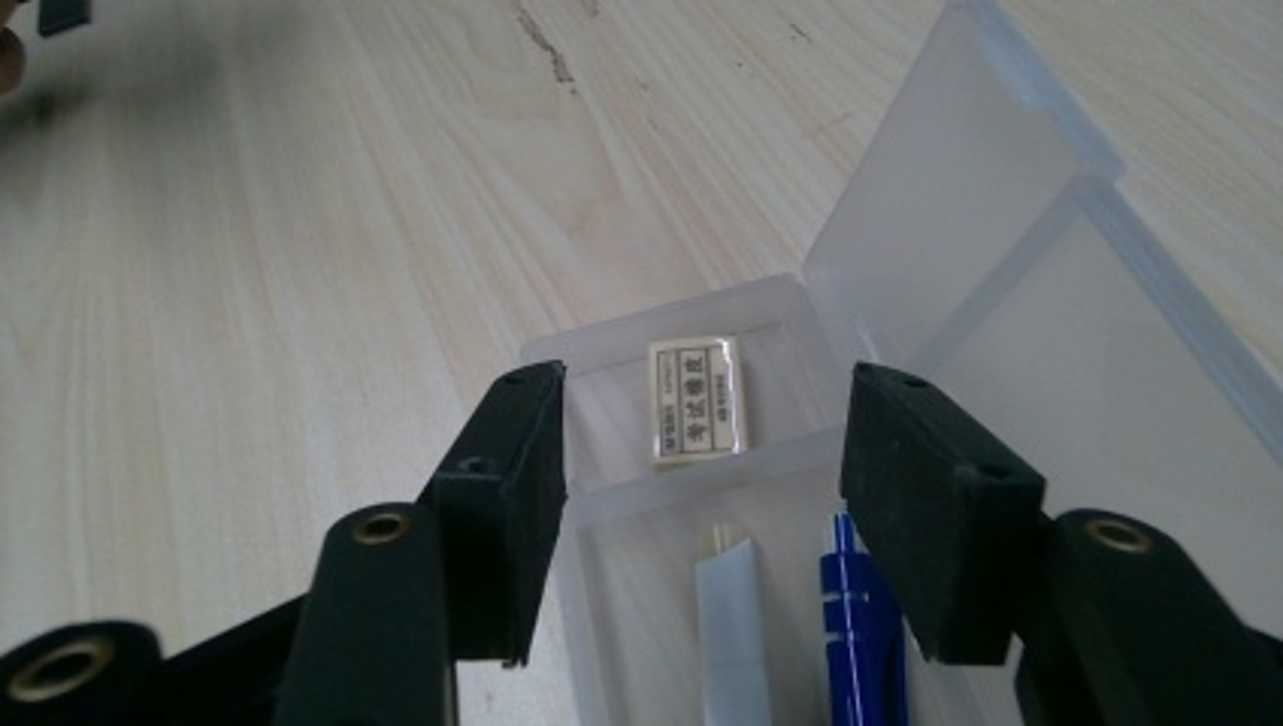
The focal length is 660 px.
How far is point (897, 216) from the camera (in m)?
0.132
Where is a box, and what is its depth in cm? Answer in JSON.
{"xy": [990, 279], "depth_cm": 10.5}
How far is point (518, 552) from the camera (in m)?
0.074
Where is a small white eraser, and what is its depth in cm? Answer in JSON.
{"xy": [697, 379], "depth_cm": 16.2}
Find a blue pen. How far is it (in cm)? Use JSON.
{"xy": [860, 612], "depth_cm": 13.3}
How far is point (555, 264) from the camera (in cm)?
19.9
